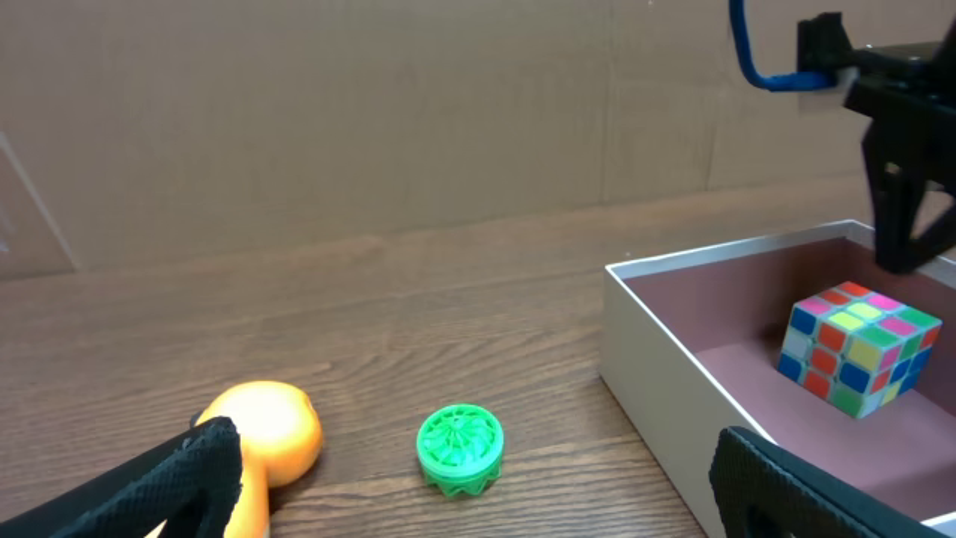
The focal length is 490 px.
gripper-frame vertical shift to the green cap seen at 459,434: 139 mm down
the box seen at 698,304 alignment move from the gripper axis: 152 mm to the right, 98 mm down
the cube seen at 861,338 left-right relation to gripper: Right
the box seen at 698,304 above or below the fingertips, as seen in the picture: Above
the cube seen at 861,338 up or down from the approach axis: Down
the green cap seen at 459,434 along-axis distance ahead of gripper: 143 mm
